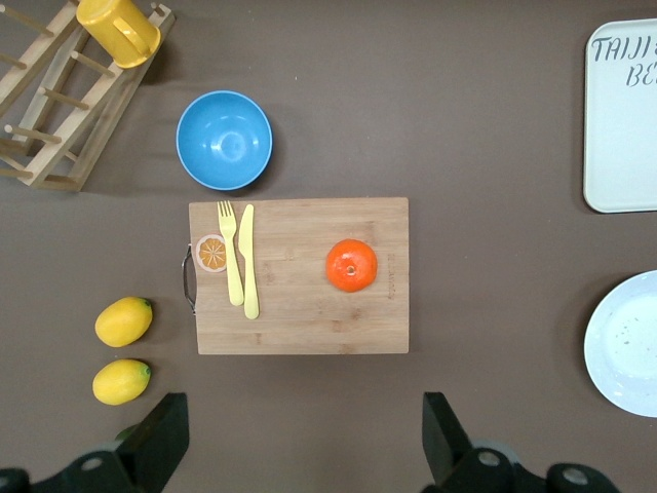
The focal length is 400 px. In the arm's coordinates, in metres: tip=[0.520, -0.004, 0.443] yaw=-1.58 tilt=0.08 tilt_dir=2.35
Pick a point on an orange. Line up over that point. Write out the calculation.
Orange: pixel (352, 264)
Going straight down, the gripper lands at: (340, 255)
Error right in the picture ≈ 0.017 m
Error up in the picture ≈ -0.011 m
Picture right, in the arm's axes = (cos(yaw), sin(yaw)) = (cos(-1.58), sin(-1.58)) = (-0.009, -1.000)
Picture up, in the arm's axes = (-sin(yaw), cos(yaw)) = (1.000, -0.009)
Move = error right × picture right + error up × picture up = 0.017 × (-0.009, -1.000) + (-0.011) × (1.000, -0.009) = (-0.011, -0.017) m
New position = tip + move = (0.520, -0.004) + (-0.011, -0.017) = (0.509, -0.021) m
Distance to move = √((-0.011)² + (-0.017)²) = 0.02025 m
Lined up already (within 0.02 m)? 0.02025 ≥ 0.02, so no
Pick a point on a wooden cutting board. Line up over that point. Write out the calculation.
Wooden cutting board: pixel (309, 317)
Going straight down, the gripper lands at: (340, 255)
Error right in the picture ≈ -0.050 m
Error up in the picture ≈ -0.102 m
Picture right, in the arm's axes = (cos(yaw), sin(yaw)) = (cos(-1.58), sin(-1.58)) = (-0.009, -1.000)
Picture up, in the arm's axes = (-sin(yaw), cos(yaw)) = (1.000, -0.009)
Move = error right × picture right + error up × picture up = -0.050 × (-0.009, -1.000) + (-0.102) × (1.000, -0.009) = (-0.102, 0.051) m
New position = tip + move = (0.520, -0.004) + (-0.102, 0.051) = (0.418, 0.047) m
Distance to move = √((-0.102)² + 0.051²) = 0.114 m
Lined up already (within 0.02 m)? 0.114 ≥ 0.02, so no
